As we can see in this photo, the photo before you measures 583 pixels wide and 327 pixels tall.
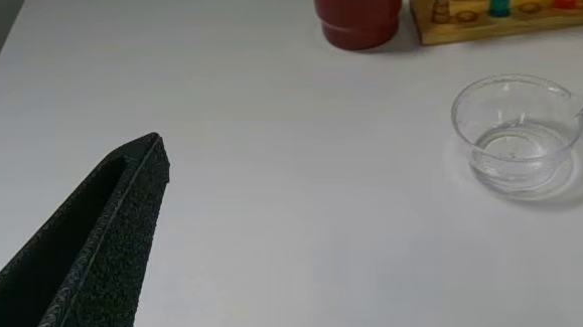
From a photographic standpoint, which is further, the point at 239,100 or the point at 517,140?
the point at 239,100

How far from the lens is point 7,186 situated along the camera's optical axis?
515 mm

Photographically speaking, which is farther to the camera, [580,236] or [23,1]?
[23,1]

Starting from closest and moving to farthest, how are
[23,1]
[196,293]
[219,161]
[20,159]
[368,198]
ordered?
[196,293], [368,198], [219,161], [20,159], [23,1]

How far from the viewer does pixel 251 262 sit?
0.42 metres

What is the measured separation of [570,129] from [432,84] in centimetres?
11.5

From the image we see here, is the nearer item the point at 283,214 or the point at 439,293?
the point at 439,293

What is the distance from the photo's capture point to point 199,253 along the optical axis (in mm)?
436

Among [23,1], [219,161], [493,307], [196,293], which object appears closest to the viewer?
[493,307]

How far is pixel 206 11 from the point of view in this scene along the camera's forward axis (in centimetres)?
64.2

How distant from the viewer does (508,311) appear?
1.188ft

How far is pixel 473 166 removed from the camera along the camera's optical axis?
17.59 inches

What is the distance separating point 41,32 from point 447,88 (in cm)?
40.5

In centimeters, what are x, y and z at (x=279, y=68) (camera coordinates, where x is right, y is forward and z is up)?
(-0.8, 56.2, 8.1)

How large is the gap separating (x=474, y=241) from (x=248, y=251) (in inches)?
5.77

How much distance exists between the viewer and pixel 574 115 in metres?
0.46

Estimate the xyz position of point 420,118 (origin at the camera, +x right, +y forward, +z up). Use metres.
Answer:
(0.100, 0.490, 0.035)

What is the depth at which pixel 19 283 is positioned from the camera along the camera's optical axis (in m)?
0.09

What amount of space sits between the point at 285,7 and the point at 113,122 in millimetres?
196

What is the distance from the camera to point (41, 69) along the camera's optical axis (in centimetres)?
62.2

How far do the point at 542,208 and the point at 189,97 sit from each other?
30.0 cm

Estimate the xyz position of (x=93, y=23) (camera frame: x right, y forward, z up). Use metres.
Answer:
(-0.190, 0.661, 0.136)

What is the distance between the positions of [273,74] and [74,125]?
6.59 inches
